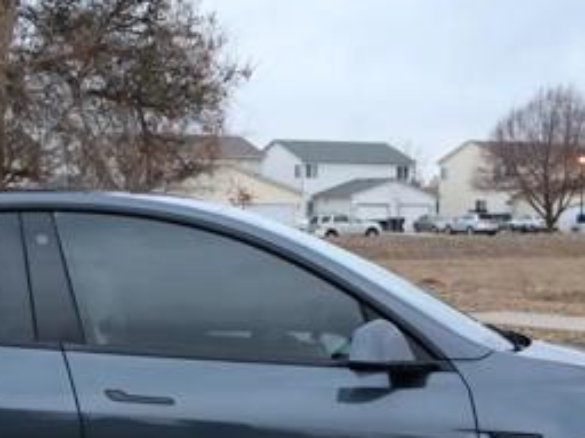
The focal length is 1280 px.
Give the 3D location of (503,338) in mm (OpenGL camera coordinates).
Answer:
(700, -402, -4326)

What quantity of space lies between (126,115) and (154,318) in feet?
55.7

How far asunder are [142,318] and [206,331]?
0.20 metres

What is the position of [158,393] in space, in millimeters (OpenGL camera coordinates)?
(-390, -511, -3697)

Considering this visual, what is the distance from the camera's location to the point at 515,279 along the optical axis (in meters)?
32.7

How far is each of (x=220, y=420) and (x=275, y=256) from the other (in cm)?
58

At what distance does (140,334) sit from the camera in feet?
12.5

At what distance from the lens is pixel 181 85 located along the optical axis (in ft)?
73.0

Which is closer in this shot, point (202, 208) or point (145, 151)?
point (202, 208)

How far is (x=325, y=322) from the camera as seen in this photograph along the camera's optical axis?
392 cm

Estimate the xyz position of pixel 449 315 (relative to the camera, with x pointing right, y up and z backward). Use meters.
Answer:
(0.50, -0.31, -4.16)

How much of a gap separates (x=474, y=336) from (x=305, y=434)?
0.69m

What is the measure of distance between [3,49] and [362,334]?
13.8 metres

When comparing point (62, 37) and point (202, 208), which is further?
point (62, 37)

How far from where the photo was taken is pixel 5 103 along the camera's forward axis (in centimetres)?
1701

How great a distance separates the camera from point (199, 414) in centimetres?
368

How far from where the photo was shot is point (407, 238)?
64393 mm

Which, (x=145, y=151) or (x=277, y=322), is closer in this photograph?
(x=277, y=322)

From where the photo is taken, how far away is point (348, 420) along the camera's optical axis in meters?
3.73

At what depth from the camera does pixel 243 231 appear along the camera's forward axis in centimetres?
399

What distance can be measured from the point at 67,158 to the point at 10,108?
1.46 meters
